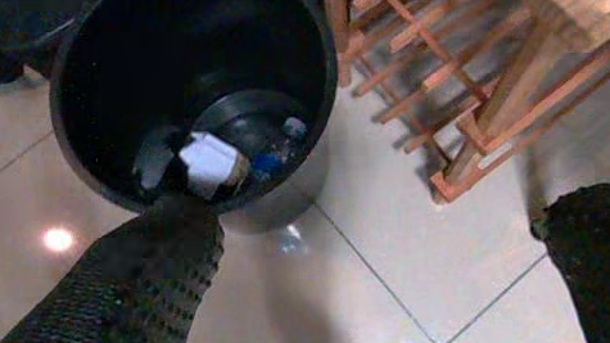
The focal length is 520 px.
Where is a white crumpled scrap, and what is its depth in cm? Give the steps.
Location: (208, 159)
Endpoints: (181, 148), (237, 185)
Apparent span = √((237 − 181)² + (185 − 148)²) = 67 px
Physical span ≈ 8.7 cm
Distance from the camera = focal length × physical span / apparent span = 520 × 8.7 / 67 = 67.5 cm
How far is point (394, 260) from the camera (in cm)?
65.1
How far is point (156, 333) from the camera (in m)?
0.07
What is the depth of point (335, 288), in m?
0.65
